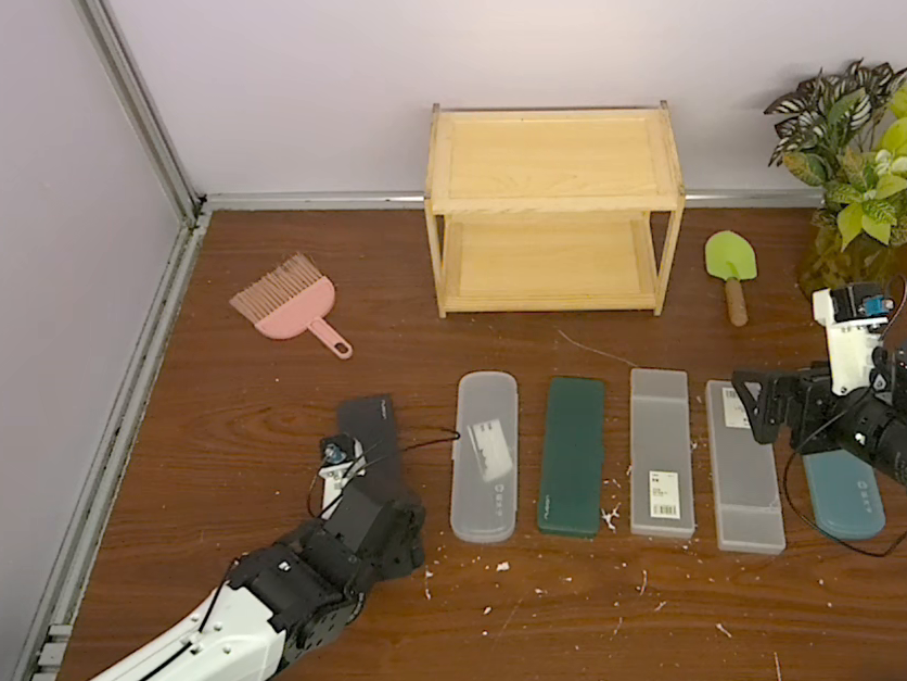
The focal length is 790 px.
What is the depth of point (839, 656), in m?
0.815
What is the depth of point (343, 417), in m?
0.973
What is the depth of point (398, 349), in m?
1.060
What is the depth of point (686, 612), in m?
0.846
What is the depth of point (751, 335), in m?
1.069
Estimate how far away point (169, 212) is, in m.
1.245
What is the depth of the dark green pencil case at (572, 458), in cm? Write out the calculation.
Actual size ≈ 19.9 cm
Edges: (569, 538), (574, 378)
Size in pixels = √((574 - 569)² + (538 - 378)²) = 160 px
Depth = focal length · actual size / size in pixels = 790 · 19.9 / 160 = 98.3 cm
